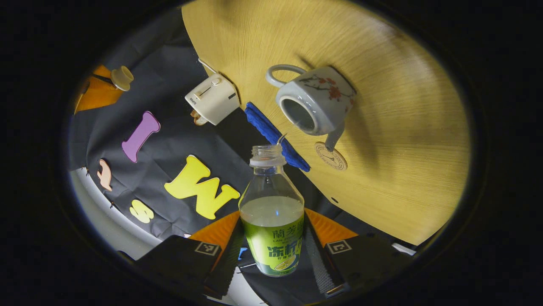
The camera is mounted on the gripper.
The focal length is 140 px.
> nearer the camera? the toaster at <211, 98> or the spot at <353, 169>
The spot at <353, 169>
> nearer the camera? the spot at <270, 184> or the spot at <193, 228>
The spot at <270, 184>
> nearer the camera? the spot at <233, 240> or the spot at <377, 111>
The spot at <233, 240>
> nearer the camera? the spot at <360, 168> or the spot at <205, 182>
The spot at <360, 168>
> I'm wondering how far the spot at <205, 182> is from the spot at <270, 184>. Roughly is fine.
58cm
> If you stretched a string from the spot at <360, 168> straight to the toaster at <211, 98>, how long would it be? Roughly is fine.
43cm
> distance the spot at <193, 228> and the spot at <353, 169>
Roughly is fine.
87cm
